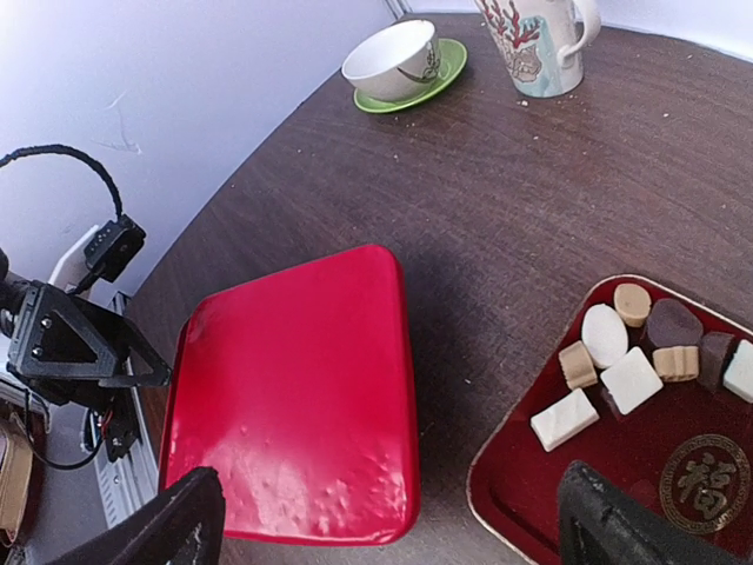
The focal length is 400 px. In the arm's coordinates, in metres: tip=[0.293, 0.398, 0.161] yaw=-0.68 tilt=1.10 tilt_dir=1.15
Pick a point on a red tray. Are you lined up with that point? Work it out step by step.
Red tray: pixel (513, 476)
Spot straight below the gripper: (504, 506)
Error right in the image: about 0.008 m
Error up in the image: about 0.018 m
Image right, in the arm's axes = (cos(yaw), sin(yaw)) = (cos(-0.68), sin(-0.68)) = (0.778, -0.629)
Image up, in the arm's axes = (-sin(yaw), cos(yaw)) = (0.629, 0.778)
Move = error right * image right + error up * image up = 0.008 * (0.778, -0.629) + 0.018 * (0.629, 0.778) = (0.018, 0.009) m
New position = tip + move = (0.293, 0.398) + (0.018, 0.009) = (0.311, 0.407) m
Distance to move = sqrt(0.018^2 + 0.009^2) = 0.02012 m
Lined up (within 0.02 m)? 0.02012 >= 0.02, so no
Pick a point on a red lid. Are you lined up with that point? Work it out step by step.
Red lid: pixel (294, 397)
Spot straight below the gripper: (504, 506)
Error right in the image: about -0.100 m
Error up in the image: about 0.067 m
Image right, in the arm's axes = (cos(yaw), sin(yaw)) = (cos(-0.68), sin(-0.68)) = (0.778, -0.629)
Image up, in the arm's axes = (-sin(yaw), cos(yaw)) = (0.629, 0.778)
Move = error right * image right + error up * image up = -0.100 * (0.778, -0.629) + 0.067 * (0.629, 0.778) = (-0.036, 0.115) m
New position = tip + move = (0.293, 0.398) + (-0.036, 0.115) = (0.257, 0.513) m
Distance to move = sqrt((-0.036)^2 + 0.115^2) = 0.121 m
Lined up (within 0.02 m)? 0.121 >= 0.02, so no
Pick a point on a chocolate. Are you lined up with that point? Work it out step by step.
Chocolate: pixel (718, 346)
Spot straight below the gripper: (504, 506)
Error right in the image: about 0.137 m
Error up in the image: about 0.052 m
Image right, in the arm's axes = (cos(yaw), sin(yaw)) = (cos(-0.68), sin(-0.68)) = (0.778, -0.629)
Image up, in the arm's axes = (-sin(yaw), cos(yaw)) = (0.629, 0.778)
Move = error right * image right + error up * image up = 0.137 * (0.778, -0.629) + 0.052 * (0.629, 0.778) = (0.139, -0.046) m
New position = tip + move = (0.293, 0.398) + (0.139, -0.046) = (0.432, 0.352) m
Distance to move = sqrt(0.139^2 + (-0.046)^2) = 0.146 m
Lined up (within 0.02 m)? 0.146 >= 0.02, so no
